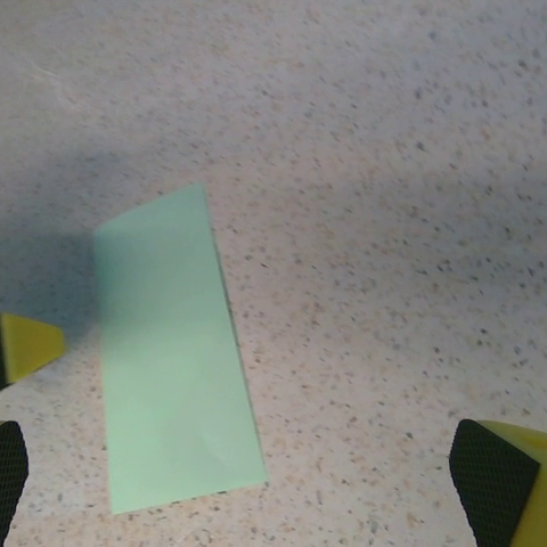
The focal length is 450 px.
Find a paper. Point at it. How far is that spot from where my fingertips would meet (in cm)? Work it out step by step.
Where the fingertips would meet: at (238, 443), depth: about 9.3 cm
Paper: at (180, 426), depth: about 26.1 cm
Ahead = object depth - fingertip depth = 26.1 - 9.3 = 16.8 cm
Right of the fingertips: about -3.1 cm
Down from the fingertips: about 5.2 cm
Total distance = sqrt(ahead^2 + right^2 + down^2) = sqrt(16.8^2 + (-3.1)^2 + 5.2^2) = 17.9 cm
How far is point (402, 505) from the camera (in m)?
0.20
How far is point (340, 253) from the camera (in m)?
0.24
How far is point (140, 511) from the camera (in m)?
0.26
